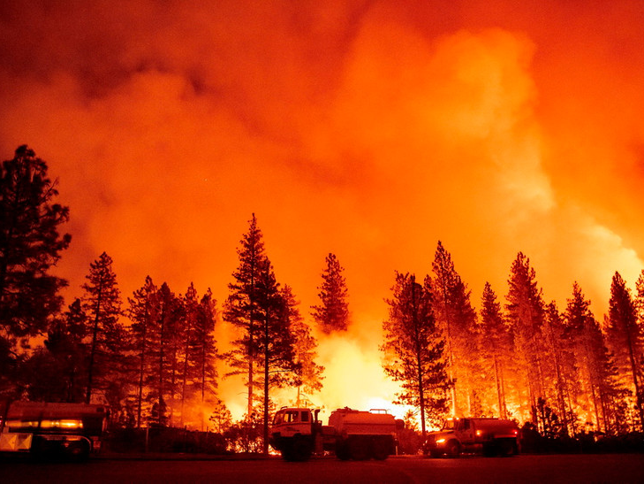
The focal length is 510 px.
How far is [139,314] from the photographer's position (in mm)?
56307

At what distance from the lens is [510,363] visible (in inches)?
2608

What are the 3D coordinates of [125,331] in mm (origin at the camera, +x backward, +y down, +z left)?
(-54601, 9583, 21096)

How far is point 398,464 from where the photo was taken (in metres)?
22.3

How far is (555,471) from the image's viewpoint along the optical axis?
18.0 metres

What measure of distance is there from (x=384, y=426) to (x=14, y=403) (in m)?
18.8

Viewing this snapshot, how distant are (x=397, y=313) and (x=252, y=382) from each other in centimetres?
1568

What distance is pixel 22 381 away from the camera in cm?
2819

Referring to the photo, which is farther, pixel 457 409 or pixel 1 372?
pixel 457 409

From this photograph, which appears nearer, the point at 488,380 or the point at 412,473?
the point at 412,473

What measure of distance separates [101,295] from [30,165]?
64.8 feet

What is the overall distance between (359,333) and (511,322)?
2140 centimetres

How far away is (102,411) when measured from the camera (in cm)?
2499

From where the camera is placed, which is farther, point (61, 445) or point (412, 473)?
point (61, 445)

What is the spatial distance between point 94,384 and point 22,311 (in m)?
21.3

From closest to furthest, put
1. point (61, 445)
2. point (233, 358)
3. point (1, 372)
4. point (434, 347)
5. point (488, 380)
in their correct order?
point (61, 445) → point (1, 372) → point (434, 347) → point (233, 358) → point (488, 380)

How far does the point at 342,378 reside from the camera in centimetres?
5212

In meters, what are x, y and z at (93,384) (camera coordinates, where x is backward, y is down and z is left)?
(-46.78, 13.07, 20.98)

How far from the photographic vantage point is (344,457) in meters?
27.3

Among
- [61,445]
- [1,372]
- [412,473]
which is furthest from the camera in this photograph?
[1,372]

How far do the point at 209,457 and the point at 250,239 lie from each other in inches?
906

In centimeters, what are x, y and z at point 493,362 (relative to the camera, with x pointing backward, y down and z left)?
(-6523, 1558, -2219)

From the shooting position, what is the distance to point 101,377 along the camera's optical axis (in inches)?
1881
